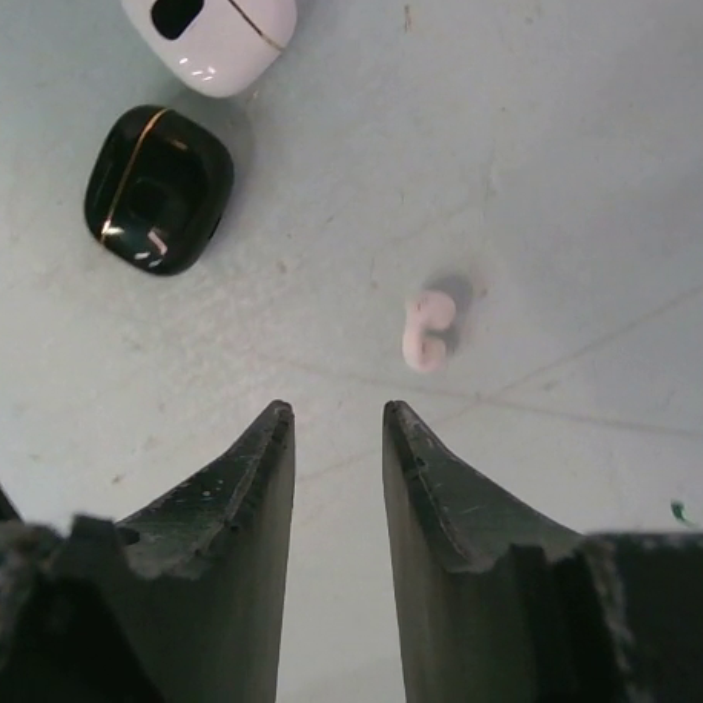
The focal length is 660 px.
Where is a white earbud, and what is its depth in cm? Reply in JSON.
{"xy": [430, 310], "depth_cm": 21.9}
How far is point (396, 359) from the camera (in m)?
0.234
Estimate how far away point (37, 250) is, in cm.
25.4
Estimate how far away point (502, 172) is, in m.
0.208
